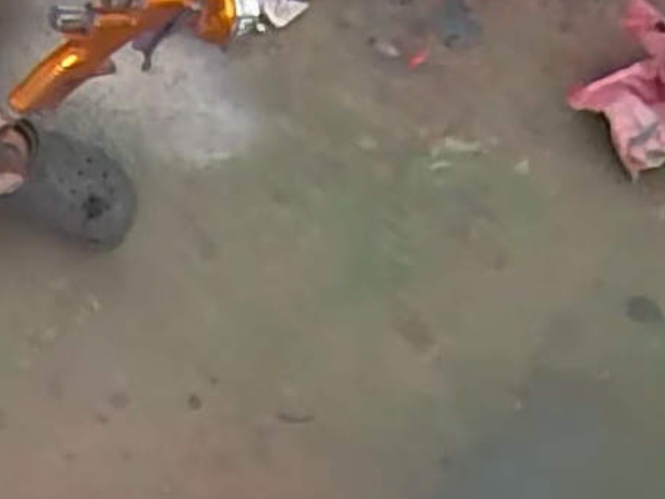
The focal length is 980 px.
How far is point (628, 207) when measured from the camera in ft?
4.090

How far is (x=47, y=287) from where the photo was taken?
112.2 cm

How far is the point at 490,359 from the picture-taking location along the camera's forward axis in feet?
3.740

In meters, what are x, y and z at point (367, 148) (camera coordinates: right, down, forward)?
(0.042, -0.125, 1.234)

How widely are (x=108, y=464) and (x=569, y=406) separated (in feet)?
1.692

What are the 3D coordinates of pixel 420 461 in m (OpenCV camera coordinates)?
(0.095, 0.232, 1.084)

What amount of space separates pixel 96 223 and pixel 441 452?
466mm

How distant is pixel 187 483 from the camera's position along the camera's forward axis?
3.479ft

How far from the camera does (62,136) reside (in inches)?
45.03

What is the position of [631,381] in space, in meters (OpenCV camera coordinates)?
(0.332, 0.149, 1.139)

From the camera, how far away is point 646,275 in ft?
3.988

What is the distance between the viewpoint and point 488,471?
1.083 meters

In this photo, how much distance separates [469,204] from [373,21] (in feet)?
0.950

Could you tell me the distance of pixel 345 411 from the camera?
3.613 feet

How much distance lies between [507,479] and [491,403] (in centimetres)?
8.5

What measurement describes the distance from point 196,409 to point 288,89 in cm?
43.2

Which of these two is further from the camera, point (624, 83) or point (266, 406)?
point (624, 83)

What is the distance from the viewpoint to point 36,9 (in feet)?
4.137

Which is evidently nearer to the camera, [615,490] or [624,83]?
[615,490]

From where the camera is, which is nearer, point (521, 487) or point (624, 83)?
point (521, 487)

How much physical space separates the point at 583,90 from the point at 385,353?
434mm
